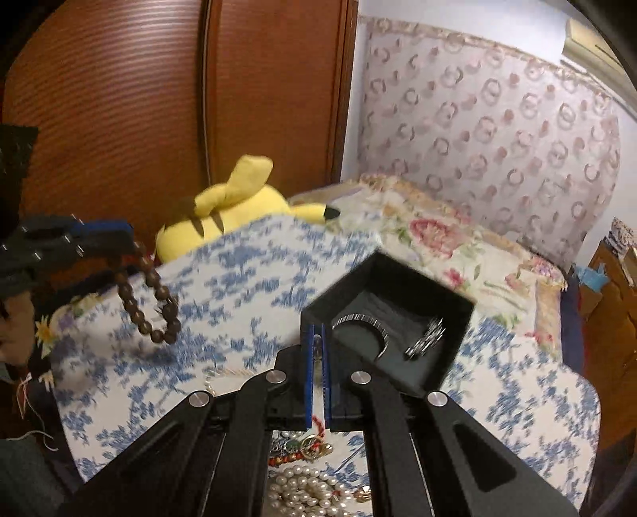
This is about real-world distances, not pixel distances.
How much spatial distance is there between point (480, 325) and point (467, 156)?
182.8 centimetres

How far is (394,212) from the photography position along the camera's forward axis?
3.632 feet

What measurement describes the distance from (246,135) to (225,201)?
0.385 m

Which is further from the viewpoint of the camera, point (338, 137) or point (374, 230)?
point (338, 137)

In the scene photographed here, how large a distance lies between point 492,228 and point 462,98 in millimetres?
1075

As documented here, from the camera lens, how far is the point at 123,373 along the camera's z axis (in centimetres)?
18.2

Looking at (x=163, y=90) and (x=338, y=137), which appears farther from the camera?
(x=338, y=137)

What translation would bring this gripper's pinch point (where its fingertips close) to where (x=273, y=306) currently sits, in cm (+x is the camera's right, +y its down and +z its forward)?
(-5.1, 0.7, 14.8)

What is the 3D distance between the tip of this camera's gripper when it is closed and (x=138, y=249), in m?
0.138

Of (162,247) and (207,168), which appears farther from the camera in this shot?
(207,168)

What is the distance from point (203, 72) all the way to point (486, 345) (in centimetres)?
95.7

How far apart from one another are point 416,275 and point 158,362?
29.0cm

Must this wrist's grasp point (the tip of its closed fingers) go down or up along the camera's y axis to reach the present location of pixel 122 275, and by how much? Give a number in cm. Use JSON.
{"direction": "up", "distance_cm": 3.1}

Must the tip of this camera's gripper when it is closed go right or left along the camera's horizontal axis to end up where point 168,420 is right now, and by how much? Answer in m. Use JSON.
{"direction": "left", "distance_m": 0.045}

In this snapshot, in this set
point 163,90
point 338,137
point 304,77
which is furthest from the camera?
point 338,137

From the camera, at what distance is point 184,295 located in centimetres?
27.8

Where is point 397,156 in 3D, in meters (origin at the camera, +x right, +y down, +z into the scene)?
(0.697, -0.973, 1.891)

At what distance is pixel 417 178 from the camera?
6.164 ft

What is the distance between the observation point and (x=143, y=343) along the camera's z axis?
21.6cm

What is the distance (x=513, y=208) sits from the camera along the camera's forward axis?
4.657 ft

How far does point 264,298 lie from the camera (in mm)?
285

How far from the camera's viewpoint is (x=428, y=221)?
42.75 inches

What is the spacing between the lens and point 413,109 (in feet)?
5.190

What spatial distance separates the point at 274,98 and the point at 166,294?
938 mm

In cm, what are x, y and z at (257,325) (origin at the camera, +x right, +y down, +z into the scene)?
(-6.4, 6.2, 25.3)

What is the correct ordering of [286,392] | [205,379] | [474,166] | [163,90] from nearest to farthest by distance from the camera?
[286,392], [205,379], [163,90], [474,166]

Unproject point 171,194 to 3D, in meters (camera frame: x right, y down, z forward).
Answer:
(-0.505, -0.257, 0.717)
